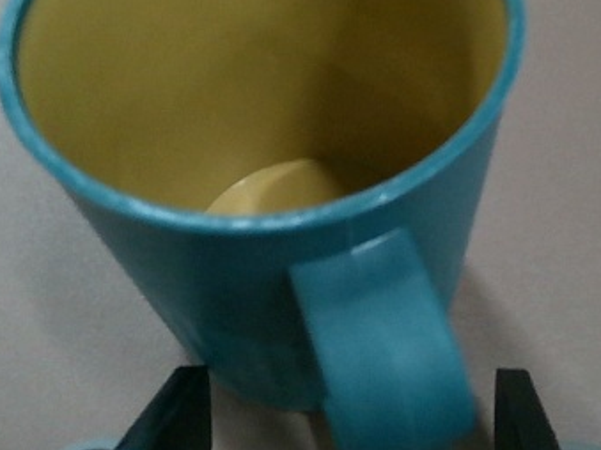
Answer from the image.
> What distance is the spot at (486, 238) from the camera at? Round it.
Looks like 7 in.
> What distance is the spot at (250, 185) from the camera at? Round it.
Looks like 8 in.
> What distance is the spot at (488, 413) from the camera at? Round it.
Looks like 7 in.
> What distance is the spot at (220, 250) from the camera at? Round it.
Looks like 4 in.
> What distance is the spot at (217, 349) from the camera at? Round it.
Looks like 5 in.
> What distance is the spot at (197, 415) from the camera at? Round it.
Looks like 6 in.
